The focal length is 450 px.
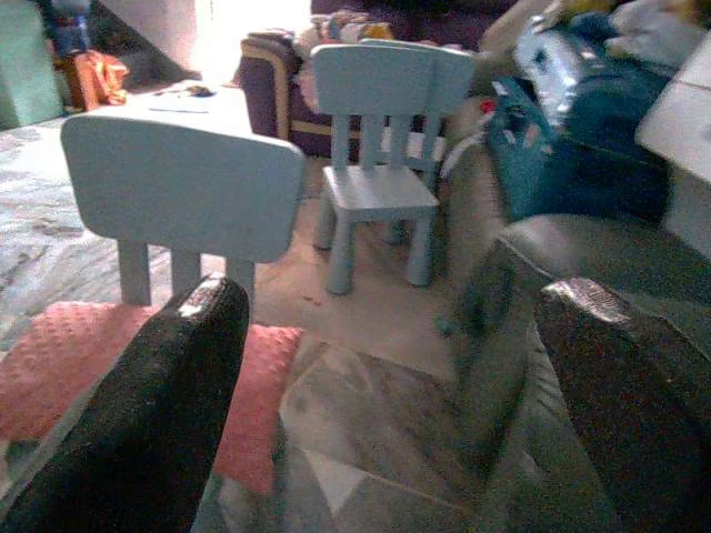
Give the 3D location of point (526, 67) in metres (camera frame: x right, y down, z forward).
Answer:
(0.396, -0.457, 1.047)

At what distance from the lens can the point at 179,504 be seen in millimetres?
70

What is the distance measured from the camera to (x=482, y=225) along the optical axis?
941mm

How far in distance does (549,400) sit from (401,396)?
71.6 centimetres

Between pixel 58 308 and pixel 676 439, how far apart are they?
897 millimetres

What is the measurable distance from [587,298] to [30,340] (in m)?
0.826

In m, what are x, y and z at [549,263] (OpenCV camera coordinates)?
(0.260, 0.000, 0.607)

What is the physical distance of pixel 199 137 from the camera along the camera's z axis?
2.154 feet

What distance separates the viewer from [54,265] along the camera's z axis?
4.759ft

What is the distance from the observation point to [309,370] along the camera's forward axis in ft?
3.869

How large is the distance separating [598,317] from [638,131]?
2.406 ft

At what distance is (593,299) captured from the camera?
0.287 feet

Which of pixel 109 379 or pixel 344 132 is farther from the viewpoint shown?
pixel 344 132

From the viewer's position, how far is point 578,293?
91mm

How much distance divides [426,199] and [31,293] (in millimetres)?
1204

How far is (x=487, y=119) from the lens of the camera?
1.317 meters

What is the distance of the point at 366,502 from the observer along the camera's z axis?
91.3 cm

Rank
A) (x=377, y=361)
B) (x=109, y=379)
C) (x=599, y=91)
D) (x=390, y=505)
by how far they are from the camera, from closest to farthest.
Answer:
1. (x=109, y=379)
2. (x=599, y=91)
3. (x=390, y=505)
4. (x=377, y=361)

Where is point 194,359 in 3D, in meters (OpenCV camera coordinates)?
(-0.026, 0.015, 0.072)

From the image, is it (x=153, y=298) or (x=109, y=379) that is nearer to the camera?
(x=109, y=379)

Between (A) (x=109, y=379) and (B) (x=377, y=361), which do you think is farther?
(B) (x=377, y=361)

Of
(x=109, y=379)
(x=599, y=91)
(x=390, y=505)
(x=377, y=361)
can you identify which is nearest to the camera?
(x=109, y=379)
